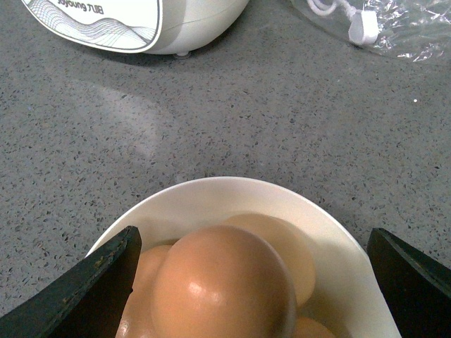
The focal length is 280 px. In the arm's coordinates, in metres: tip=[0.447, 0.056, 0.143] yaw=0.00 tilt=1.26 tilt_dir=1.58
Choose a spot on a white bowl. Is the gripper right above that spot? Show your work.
White bowl: pixel (347, 302)
Going straight down, the gripper lands at: (241, 294)
Gap right in the image ≈ 0.041 m
Gap up in the image ≈ -0.014 m
Image right, in the arm's axes = (cos(yaw), sin(yaw)) = (cos(0.00), sin(0.00)) = (1.000, 0.000)
Image up, in the arm's axes = (-sin(yaw), cos(yaw)) = (0.000, 1.000)
Move = gap right × image right + gap up × image up = 0.041 × (1.000, 0.000) + (-0.014) × (0.000, 1.000) = (0.041, -0.014) m
Goal = tip + move = (0.447, 0.056) + (0.041, -0.014) = (0.488, 0.042) m
Distance to move = √(0.041² + (-0.014)²) = 0.043 m
Lined up (within 0.02 m)? 0.043 ≥ 0.02, so no
